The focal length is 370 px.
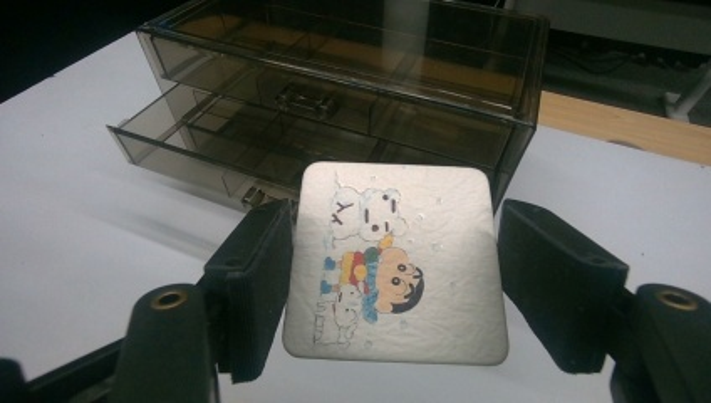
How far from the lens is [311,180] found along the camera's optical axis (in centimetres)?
9.6

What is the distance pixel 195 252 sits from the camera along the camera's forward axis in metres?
0.236

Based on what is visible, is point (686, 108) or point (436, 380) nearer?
point (436, 380)

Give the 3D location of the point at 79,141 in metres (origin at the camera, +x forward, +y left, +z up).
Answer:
(0.307, 0.235, 0.051)

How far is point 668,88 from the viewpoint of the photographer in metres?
1.654

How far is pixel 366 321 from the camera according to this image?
8.3 cm

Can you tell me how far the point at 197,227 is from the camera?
25.0 centimetres

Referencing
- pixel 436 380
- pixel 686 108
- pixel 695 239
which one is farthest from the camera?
pixel 686 108

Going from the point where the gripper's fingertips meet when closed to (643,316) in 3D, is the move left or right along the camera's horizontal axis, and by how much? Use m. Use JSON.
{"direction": "right", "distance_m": 0.037}

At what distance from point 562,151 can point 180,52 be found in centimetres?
30.5

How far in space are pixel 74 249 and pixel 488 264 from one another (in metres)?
0.263

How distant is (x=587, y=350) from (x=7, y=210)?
345 millimetres

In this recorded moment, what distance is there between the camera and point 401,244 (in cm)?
8.9

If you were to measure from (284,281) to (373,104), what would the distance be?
0.132 meters

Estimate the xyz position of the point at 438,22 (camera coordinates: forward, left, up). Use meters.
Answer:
(0.264, -0.059, 0.130)

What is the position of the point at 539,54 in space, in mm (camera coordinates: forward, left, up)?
(210, -105, 85)

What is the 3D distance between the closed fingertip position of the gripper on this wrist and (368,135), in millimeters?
105

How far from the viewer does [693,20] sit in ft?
4.114

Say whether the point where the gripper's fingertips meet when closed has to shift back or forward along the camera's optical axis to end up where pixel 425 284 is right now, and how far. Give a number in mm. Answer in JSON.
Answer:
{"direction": "back", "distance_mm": 27}

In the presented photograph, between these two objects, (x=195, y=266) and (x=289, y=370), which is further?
(x=195, y=266)

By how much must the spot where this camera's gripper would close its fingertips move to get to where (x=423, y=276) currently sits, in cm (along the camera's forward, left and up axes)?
(-2.6, -0.7, -1.1)

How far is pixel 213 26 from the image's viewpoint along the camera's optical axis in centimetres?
26.1

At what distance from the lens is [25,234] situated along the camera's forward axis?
0.797ft

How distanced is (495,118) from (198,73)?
0.579 feet

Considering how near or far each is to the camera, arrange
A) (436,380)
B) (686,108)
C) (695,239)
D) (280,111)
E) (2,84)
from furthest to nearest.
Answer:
(686,108) > (2,84) > (695,239) > (280,111) > (436,380)

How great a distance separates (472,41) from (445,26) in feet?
0.073

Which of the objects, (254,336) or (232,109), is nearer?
(254,336)
